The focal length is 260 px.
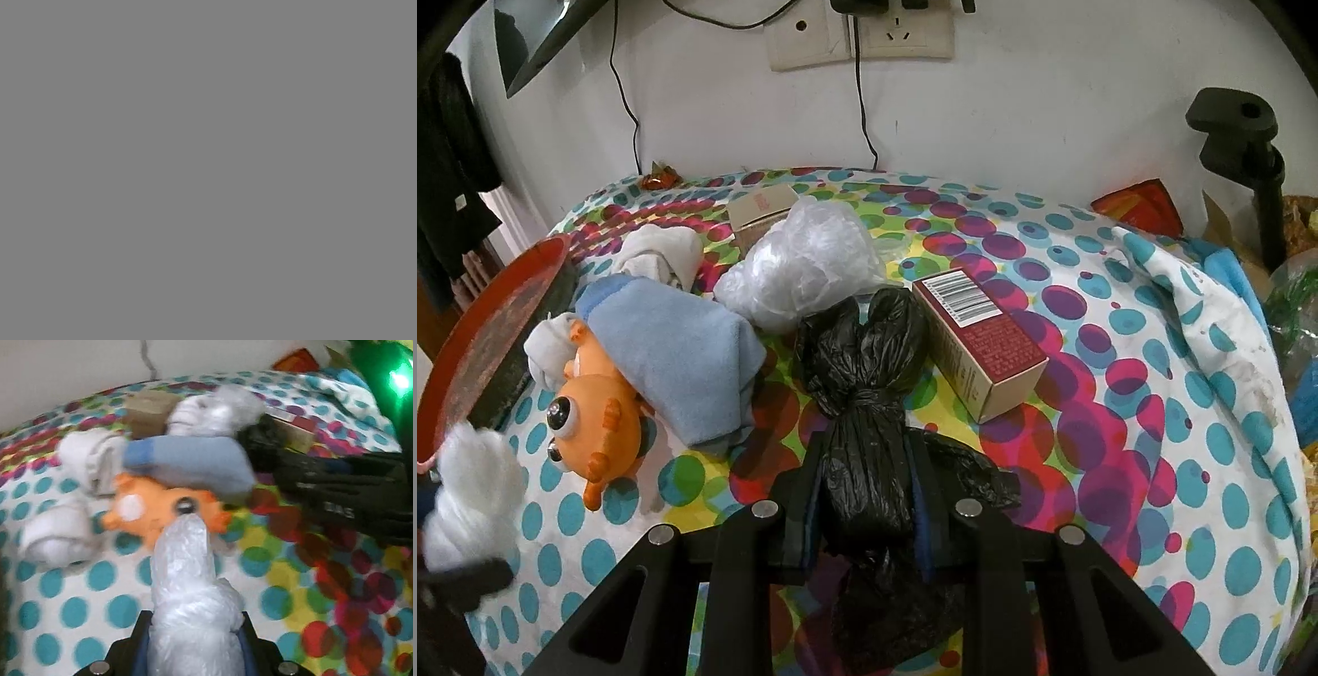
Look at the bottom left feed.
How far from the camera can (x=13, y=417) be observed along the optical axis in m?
0.34

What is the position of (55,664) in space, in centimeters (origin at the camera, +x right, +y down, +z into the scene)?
(-10.6, 10.5, 13.6)

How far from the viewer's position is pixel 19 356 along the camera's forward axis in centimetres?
26.8

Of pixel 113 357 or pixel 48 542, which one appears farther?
pixel 113 357

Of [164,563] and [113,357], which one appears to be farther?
[113,357]

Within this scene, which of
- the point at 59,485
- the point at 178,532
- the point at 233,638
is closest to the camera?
the point at 233,638

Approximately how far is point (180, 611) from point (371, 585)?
0.16 meters

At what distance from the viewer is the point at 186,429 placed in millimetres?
243

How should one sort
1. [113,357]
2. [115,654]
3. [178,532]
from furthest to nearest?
[113,357] → [178,532] → [115,654]

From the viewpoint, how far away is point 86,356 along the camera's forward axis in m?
0.32

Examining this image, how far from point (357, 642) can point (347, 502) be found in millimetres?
98

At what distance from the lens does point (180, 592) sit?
106 mm

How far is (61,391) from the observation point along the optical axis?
342mm

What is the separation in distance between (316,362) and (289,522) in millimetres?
382

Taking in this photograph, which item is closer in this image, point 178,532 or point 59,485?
point 178,532

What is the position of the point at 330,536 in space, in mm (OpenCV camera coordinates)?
(104, 21, 200)

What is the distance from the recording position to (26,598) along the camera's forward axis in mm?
167

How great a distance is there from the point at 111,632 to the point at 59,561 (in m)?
0.06

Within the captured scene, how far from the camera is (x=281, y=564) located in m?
0.18

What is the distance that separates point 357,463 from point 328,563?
0.09 metres

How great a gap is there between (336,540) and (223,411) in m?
0.15

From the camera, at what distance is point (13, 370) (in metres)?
0.28

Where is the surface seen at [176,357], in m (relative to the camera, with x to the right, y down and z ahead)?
(-0.043, -0.239, 0.365)
